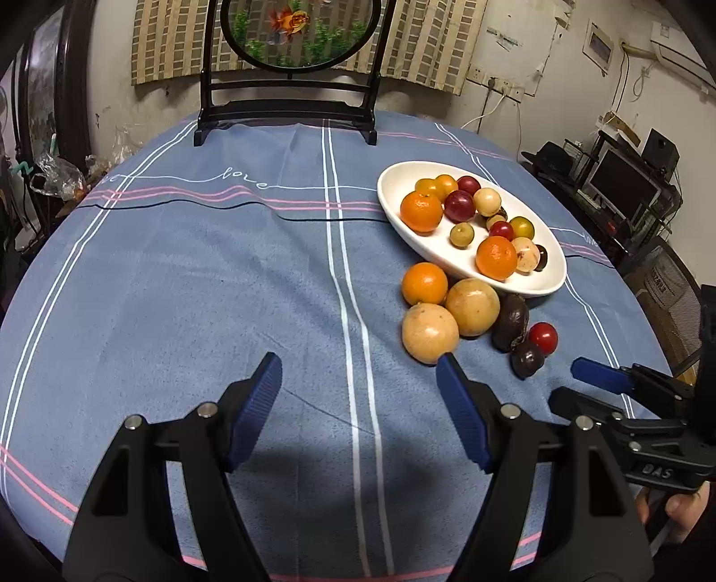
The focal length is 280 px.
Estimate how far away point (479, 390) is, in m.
0.09
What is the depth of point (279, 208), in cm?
28.8
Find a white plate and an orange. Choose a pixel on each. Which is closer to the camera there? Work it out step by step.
White plate: pixel (396, 182), depth: about 32.8 cm
Orange: pixel (424, 284), depth: about 20.8 cm
Comparison: 20.8 < 32.8
Closer to the camera: orange
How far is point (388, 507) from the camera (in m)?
0.12
